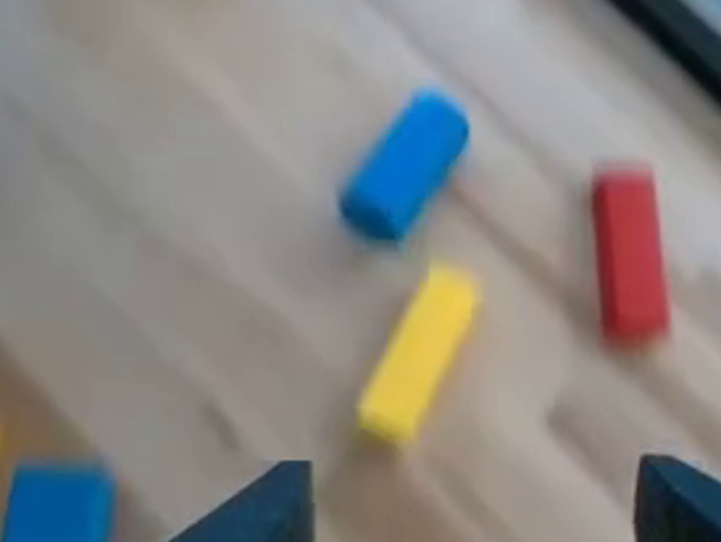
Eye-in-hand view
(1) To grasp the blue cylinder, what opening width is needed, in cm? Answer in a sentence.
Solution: Side to side, the width of the blue cylinder is about 3.3 centimetres.
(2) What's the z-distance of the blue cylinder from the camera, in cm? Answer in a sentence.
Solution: Relative to the camera, the blue cylinder sits at a depth of 35.4 centimetres.
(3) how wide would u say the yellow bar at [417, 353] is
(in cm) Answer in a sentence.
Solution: From the image, the width of the yellow bar at [417, 353] is estimated at 2.7 centimetres.
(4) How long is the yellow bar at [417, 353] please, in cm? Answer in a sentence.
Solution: The maximum extent of the yellow bar at [417, 353] is roughly 7.9 centimetres.
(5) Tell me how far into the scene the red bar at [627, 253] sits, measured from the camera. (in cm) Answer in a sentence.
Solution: The range from the camera to the red bar at [627, 253] is 37.1 centimetres.
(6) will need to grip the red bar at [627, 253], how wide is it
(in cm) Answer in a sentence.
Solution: Side to side, the width of the red bar at [627, 253] is about 3.1 centimetres.
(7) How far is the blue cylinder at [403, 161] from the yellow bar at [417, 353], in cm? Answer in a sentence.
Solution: Taking depth into account, the blue cylinder and the yellow bar at [417, 353] are 8.2 centimetres apart.
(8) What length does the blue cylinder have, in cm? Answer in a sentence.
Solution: The physical length of the blue cylinder comes to roughly 7.2 centimetres.
